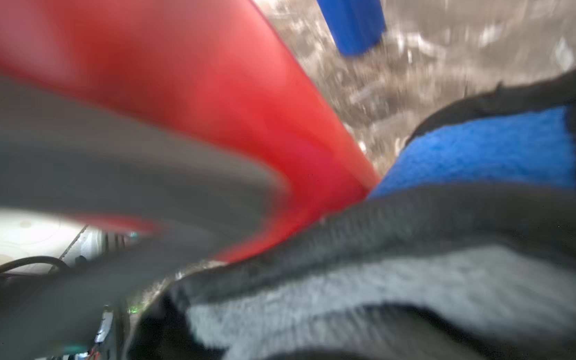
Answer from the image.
The camera depth at pixel (x=511, y=53) is 8 inches.
The camera depth at pixel (x=474, y=60) is 8 inches.
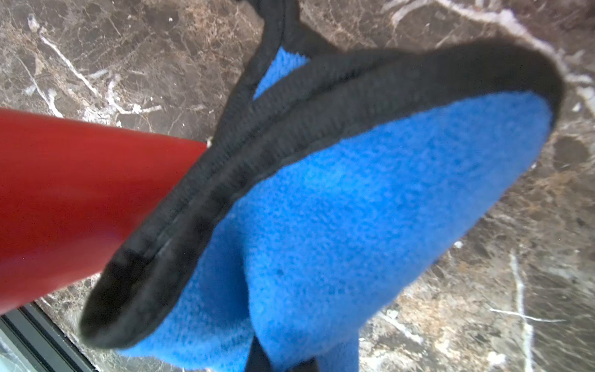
The camera depth at pixel (x=511, y=371) is 6 inches.
The camera depth at pixel (x=433, y=333) is 6 inches.
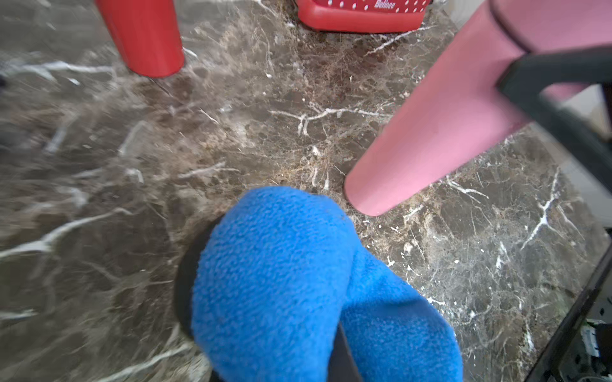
The camera depth at pixel (x=105, y=56) is 9 inches.
The camera depth at pixel (x=261, y=48) is 12 inches.
